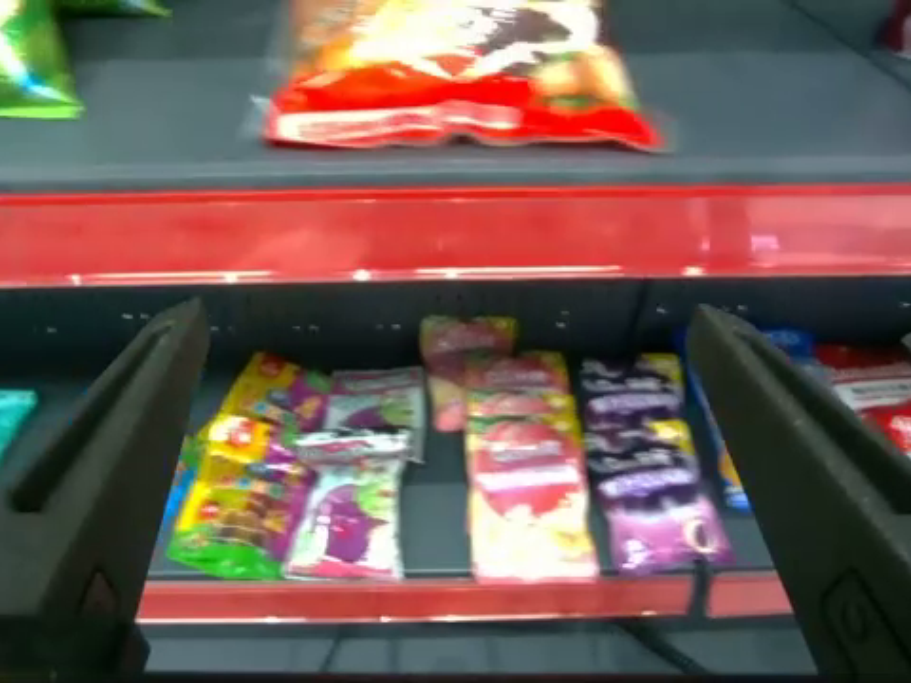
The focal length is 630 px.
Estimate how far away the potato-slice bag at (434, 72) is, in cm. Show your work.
True span ≈ 15.4 cm
Edges: (290, 71), (629, 75)
Span in pixels = √((629 − 290)² + (75 − 71)²) = 339 px
Depth = focal length × true span / span in pixels = 630 × 15.4 / 339 = 28.6 cm
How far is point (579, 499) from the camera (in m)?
0.599
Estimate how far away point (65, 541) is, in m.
0.075
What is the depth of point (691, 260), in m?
0.275
